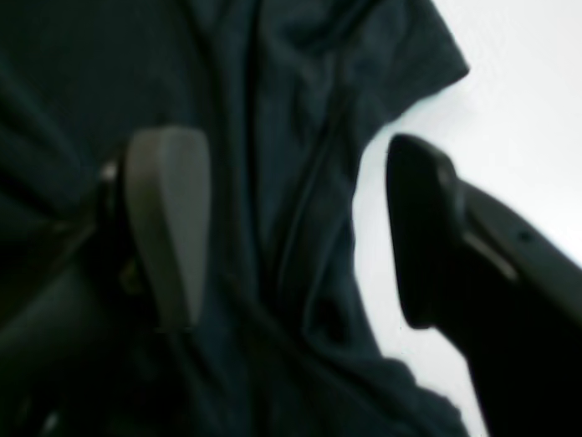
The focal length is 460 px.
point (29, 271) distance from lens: 7.1 centimetres
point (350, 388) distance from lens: 15.3 centimetres
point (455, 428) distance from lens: 15.3 centimetres
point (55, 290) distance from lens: 6.9 centimetres
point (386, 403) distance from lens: 15.1 centimetres
